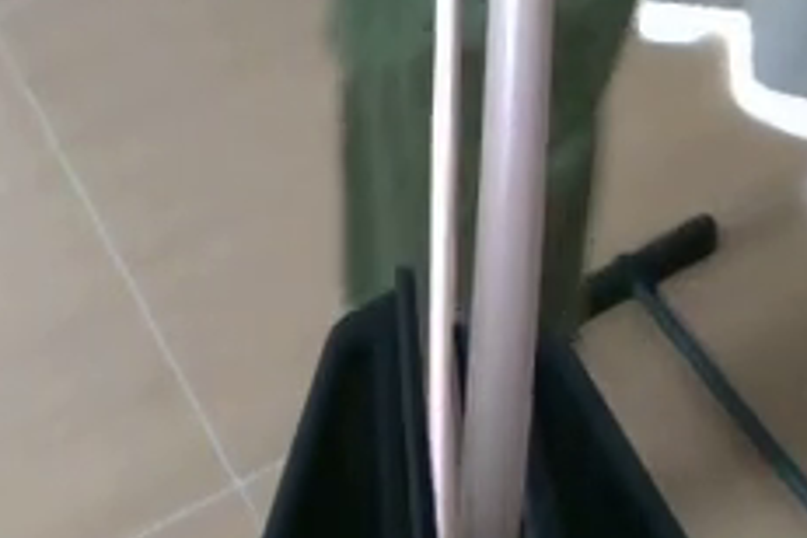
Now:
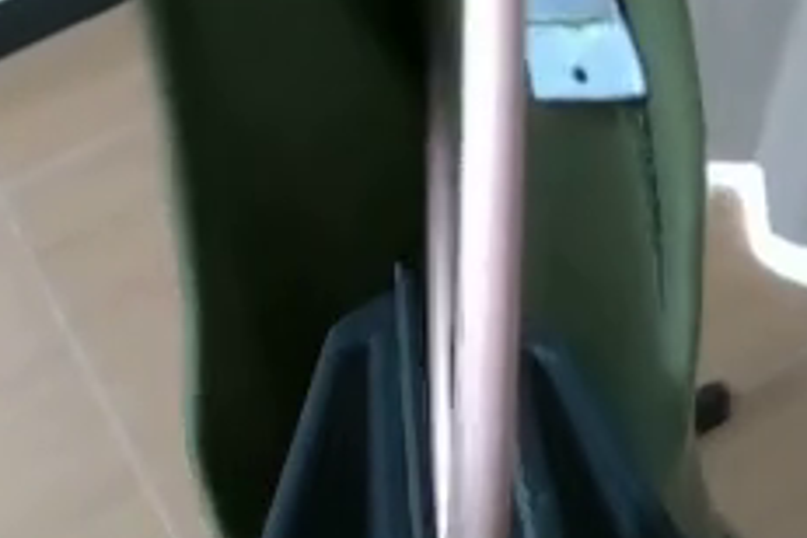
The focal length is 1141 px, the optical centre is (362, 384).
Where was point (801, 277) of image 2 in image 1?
[782, 124]
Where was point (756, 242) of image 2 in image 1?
[738, 90]
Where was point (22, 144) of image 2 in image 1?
out of view
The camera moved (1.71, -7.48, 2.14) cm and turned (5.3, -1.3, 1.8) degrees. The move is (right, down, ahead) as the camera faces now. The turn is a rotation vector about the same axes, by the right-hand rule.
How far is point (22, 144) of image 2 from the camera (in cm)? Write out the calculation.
Match in image 1: out of view, so can't triangulate
Depth ≈ 159.0 cm
